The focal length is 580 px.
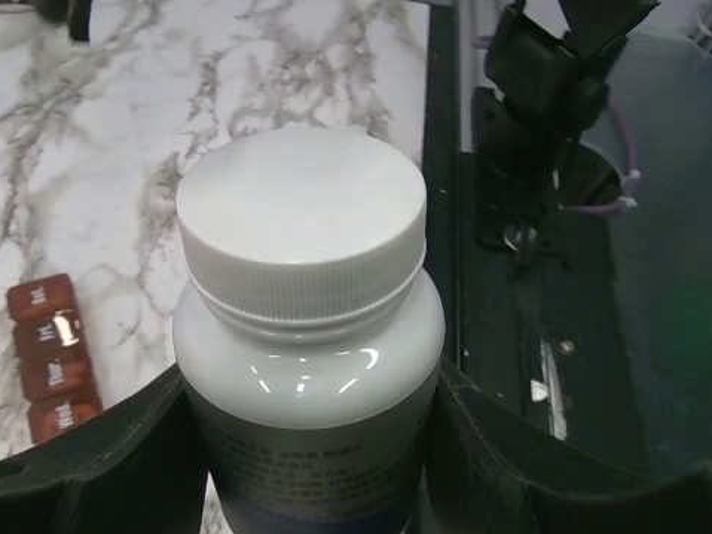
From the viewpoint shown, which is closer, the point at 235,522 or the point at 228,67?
the point at 235,522

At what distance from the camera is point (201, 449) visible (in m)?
0.12

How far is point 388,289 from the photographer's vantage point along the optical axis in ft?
0.28

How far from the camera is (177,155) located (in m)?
0.48

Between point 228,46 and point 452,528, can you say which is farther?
point 228,46

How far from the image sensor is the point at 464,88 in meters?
0.59

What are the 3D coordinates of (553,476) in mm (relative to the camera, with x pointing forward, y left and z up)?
(72, -25, -26)

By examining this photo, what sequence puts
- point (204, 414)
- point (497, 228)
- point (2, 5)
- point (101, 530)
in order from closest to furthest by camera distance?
point (101, 530)
point (204, 414)
point (497, 228)
point (2, 5)

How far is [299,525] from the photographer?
11.0 centimetres

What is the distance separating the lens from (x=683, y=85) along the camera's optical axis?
0.64m

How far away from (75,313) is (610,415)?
0.36m

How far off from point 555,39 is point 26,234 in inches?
15.69

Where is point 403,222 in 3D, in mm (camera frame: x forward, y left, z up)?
(84, -7, 6)

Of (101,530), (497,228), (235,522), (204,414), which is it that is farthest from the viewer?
(497,228)

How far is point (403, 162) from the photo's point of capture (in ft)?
0.31

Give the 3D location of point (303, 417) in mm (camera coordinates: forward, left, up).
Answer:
(89, 8, -23)

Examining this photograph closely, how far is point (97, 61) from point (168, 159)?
0.15m

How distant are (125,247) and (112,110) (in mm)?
152

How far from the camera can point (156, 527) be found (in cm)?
9.5

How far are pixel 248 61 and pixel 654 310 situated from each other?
42.5 centimetres

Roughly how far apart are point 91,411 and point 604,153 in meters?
0.49

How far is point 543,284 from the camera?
45.5 cm

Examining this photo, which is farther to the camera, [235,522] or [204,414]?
[235,522]
